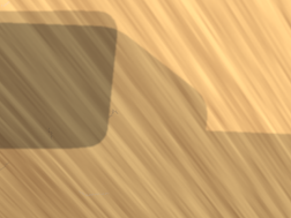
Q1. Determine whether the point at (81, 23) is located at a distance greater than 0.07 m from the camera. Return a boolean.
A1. true

